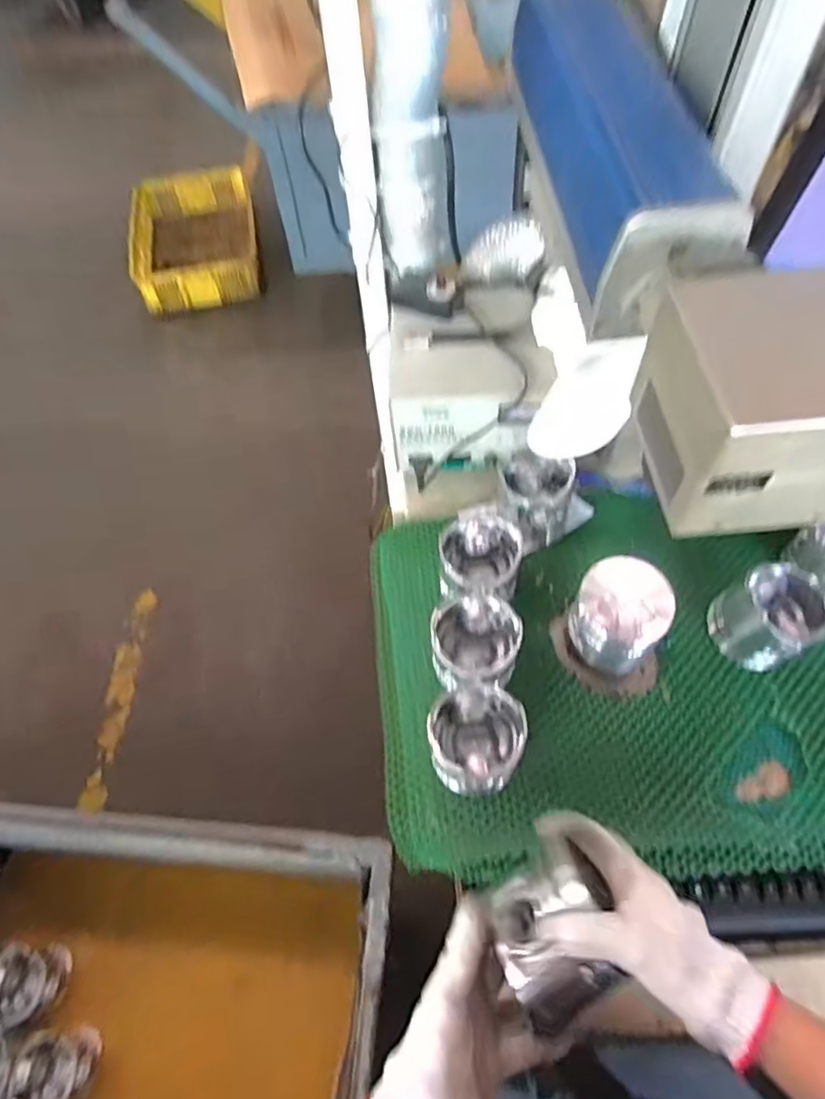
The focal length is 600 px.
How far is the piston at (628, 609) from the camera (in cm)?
62.7
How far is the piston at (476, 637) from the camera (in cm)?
64.0
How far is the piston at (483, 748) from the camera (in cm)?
59.8
